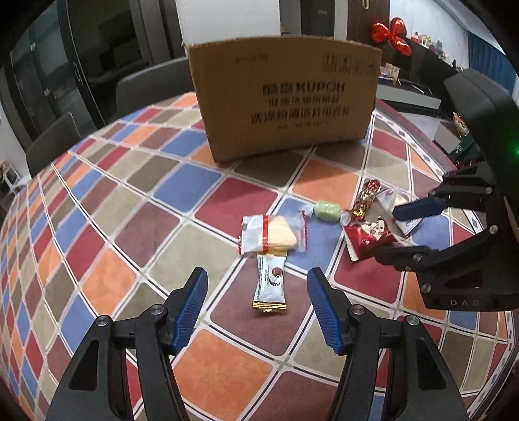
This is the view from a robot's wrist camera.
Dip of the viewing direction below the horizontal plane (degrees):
53
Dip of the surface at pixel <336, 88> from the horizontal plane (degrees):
89
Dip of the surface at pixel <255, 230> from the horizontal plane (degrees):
21
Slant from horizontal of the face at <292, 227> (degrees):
11
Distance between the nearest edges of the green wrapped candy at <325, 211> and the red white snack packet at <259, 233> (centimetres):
1.2
